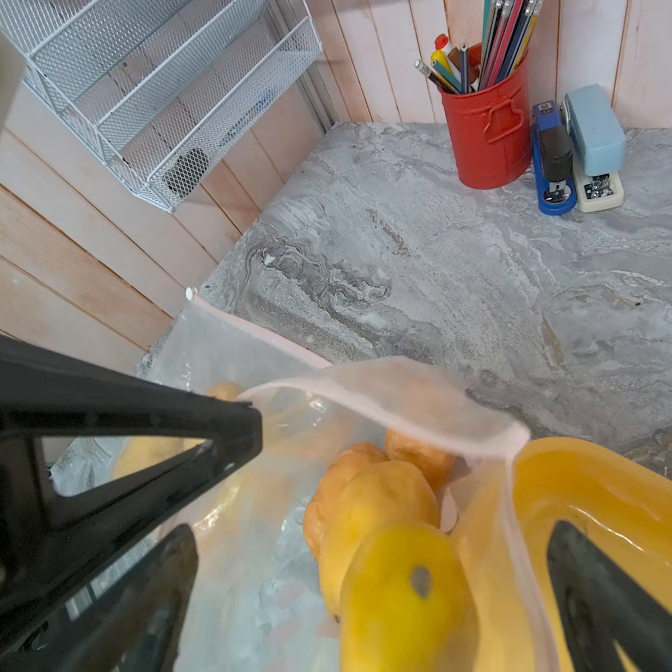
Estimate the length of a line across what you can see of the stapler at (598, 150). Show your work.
True size ≈ 13.9 cm
Endpoints: (589, 86), (607, 208)
Apparent size = √((607 - 589)² + (208 - 86)²) = 123 px
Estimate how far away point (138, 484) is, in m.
0.11
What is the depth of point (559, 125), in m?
0.41
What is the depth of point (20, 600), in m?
0.09
